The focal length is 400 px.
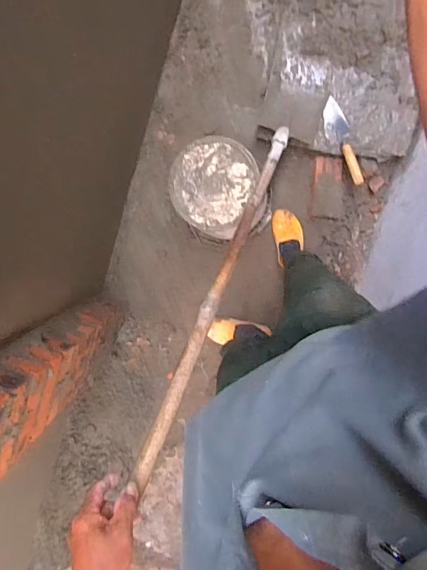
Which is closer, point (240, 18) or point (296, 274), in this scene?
point (296, 274)

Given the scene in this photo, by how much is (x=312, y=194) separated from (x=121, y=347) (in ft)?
2.932

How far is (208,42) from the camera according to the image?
1380 mm

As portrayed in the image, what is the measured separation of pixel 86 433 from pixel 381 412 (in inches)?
61.59

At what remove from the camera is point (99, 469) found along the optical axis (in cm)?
162.7

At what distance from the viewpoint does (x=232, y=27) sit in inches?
53.95

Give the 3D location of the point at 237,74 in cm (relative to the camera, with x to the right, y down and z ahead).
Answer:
(8.2, -72.8, 139.0)

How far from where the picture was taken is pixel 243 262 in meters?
1.491

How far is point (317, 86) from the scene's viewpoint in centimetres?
131.3

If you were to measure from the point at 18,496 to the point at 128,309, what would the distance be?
2.916ft

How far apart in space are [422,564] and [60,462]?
1.745m

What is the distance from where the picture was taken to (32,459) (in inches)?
62.62

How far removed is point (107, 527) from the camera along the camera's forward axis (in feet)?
1.547

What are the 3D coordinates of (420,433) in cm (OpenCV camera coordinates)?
(12.0, 8.6, 23.3)

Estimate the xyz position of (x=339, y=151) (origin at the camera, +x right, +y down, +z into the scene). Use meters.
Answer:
(0.418, -0.442, 1.332)

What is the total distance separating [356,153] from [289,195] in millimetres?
258

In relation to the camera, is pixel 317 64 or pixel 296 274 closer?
pixel 296 274

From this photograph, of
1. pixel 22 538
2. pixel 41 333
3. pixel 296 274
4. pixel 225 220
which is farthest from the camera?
pixel 22 538

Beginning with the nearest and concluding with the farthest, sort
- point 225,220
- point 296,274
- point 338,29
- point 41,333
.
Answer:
point 296,274
point 41,333
point 225,220
point 338,29

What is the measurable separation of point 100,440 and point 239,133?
1.299 meters

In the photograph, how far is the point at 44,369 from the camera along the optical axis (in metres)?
0.850

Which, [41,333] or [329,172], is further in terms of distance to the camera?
[329,172]

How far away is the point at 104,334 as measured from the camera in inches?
51.27
